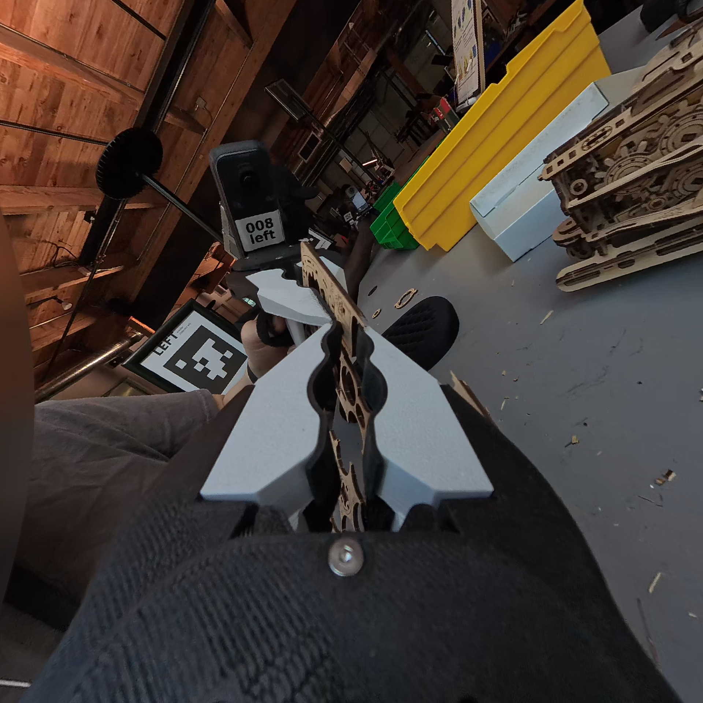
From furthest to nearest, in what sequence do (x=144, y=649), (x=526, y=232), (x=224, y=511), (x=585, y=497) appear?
(x=526, y=232) > (x=585, y=497) > (x=224, y=511) > (x=144, y=649)

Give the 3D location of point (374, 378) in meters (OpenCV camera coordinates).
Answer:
(0.008, 0.009, 0.101)

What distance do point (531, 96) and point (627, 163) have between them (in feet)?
1.04

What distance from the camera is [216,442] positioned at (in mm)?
75

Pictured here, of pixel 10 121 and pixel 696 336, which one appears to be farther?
pixel 10 121

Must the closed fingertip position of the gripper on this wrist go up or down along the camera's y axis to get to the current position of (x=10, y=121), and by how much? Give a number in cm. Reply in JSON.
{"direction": "up", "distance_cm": 189.2}

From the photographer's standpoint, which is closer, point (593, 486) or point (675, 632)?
point (675, 632)

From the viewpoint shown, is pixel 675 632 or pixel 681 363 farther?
pixel 681 363

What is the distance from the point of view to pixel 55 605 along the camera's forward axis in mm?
220

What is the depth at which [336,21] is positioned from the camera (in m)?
3.75

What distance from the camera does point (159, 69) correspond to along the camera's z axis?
2.86 metres

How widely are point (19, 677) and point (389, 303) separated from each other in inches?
21.84

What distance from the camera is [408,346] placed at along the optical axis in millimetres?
322

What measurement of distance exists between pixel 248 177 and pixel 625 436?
0.28 m

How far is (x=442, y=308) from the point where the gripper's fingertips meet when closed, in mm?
201

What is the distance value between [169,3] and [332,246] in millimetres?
3435

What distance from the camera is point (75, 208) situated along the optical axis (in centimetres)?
322.1

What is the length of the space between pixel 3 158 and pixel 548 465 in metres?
4.36

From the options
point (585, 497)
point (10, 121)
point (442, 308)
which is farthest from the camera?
point (10, 121)

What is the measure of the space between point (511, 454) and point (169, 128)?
18.568 ft

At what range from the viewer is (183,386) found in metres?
0.73

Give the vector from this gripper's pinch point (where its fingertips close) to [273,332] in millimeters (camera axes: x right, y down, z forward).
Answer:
(-58, -1, 73)

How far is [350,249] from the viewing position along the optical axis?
117.8 cm

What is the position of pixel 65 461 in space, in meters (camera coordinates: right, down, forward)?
(-0.280, 0.108, 0.289)

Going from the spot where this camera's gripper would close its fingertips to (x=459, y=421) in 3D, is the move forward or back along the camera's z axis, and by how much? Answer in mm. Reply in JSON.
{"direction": "back", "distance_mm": 72}

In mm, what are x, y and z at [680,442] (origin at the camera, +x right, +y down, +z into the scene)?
(131, 36, 117)

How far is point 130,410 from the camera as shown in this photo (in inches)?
14.49
